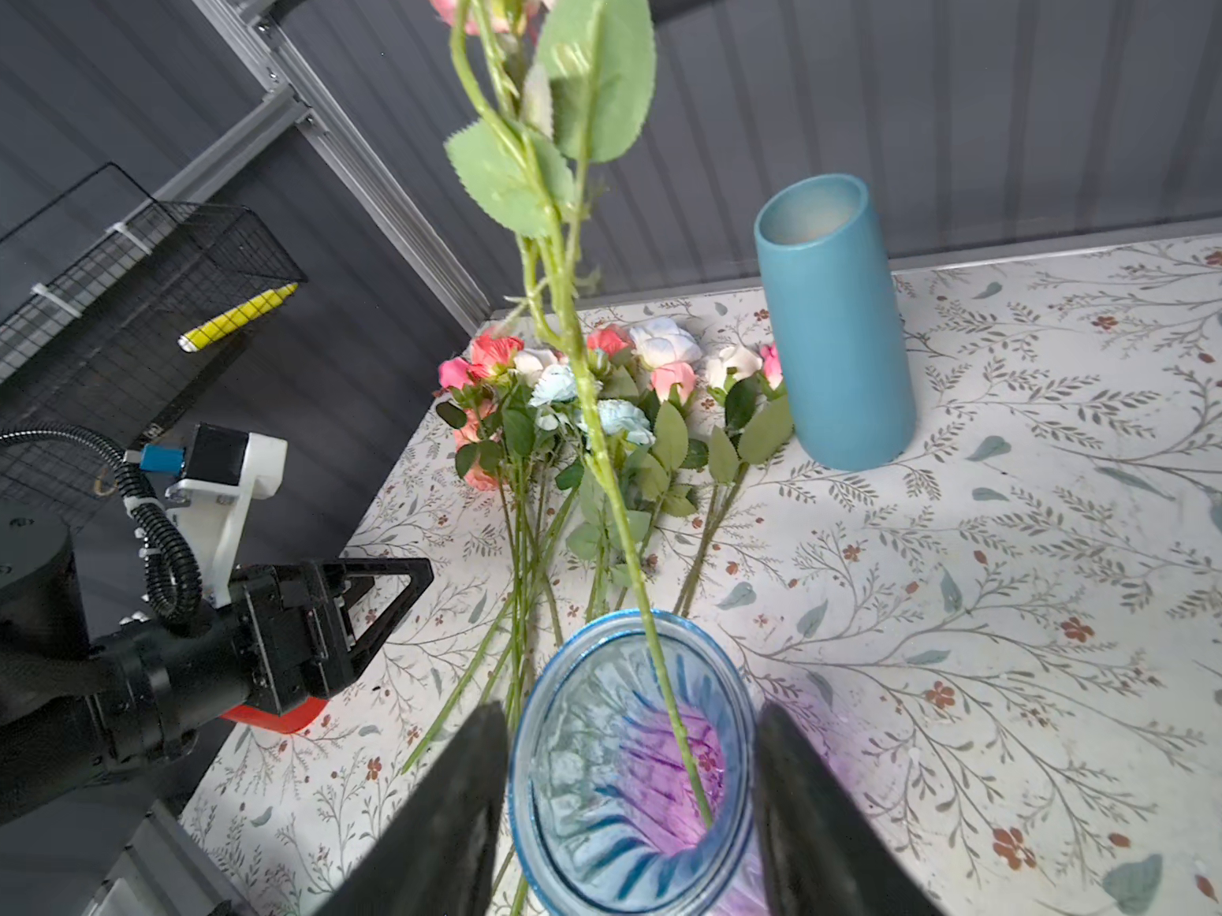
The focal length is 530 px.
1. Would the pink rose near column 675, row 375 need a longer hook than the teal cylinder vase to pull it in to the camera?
yes
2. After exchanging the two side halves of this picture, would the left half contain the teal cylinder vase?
yes
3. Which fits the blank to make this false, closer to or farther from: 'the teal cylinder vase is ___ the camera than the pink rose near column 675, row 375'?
farther from
